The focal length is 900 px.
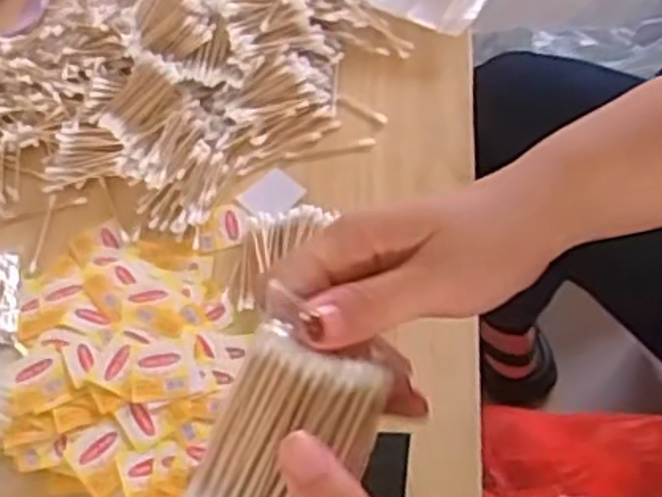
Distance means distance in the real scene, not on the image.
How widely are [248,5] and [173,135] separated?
12.9cm

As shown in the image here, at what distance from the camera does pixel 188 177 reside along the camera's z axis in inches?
27.10

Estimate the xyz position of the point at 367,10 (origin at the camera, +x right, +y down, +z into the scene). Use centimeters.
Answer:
(3.0, -20.1, 75.0)

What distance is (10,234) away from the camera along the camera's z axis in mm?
698

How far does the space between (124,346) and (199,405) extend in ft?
0.223

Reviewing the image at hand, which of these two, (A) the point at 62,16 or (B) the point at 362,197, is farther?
(A) the point at 62,16

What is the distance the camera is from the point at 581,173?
1.212 feet

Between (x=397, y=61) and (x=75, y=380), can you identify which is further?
(x=397, y=61)

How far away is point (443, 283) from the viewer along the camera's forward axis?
1.122 feet

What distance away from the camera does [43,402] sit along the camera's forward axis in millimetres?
598

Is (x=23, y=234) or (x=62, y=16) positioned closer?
(x=23, y=234)

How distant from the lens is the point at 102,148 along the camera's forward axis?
0.714m

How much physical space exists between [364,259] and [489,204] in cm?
5.5

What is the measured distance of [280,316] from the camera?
0.336 meters

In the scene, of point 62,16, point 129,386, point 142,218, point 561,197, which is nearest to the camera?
point 561,197

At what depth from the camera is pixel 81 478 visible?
0.572 meters

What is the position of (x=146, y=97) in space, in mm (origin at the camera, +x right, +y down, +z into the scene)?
(-150, -122, 709)

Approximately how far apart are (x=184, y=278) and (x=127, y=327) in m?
0.056

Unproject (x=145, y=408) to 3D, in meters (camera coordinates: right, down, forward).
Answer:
(-0.123, 0.105, 0.588)

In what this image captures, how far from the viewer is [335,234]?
0.349m

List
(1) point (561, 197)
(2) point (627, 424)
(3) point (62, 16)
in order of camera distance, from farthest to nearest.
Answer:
(2) point (627, 424), (3) point (62, 16), (1) point (561, 197)

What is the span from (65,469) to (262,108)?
0.312m

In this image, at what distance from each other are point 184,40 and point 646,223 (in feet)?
1.461
